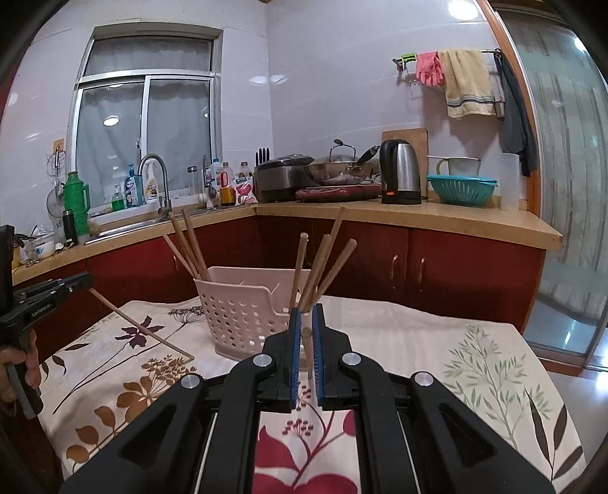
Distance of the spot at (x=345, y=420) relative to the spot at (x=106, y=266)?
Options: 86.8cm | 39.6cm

86.8cm

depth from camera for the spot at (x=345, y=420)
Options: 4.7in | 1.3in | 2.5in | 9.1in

9.1in

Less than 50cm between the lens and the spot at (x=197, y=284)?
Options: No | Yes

Yes

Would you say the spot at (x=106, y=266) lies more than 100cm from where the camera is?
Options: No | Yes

No

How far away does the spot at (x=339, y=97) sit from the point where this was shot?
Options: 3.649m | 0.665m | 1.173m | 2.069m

1.173m

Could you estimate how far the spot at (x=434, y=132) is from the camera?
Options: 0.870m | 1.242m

0.870m

